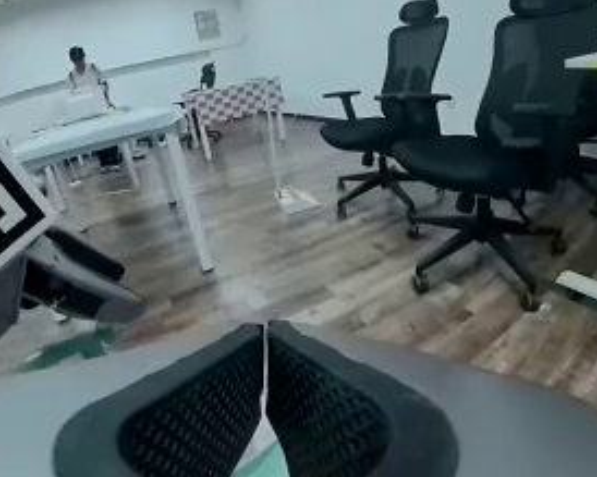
Work out which of point 214,160 and point 260,223 is closer to the camera. Point 260,223
I need to know: is point 29,347 nearer the camera than point 133,179 is? Yes or no? Yes
Distance of point 175,249 from the lens (metres)? 1.75 m
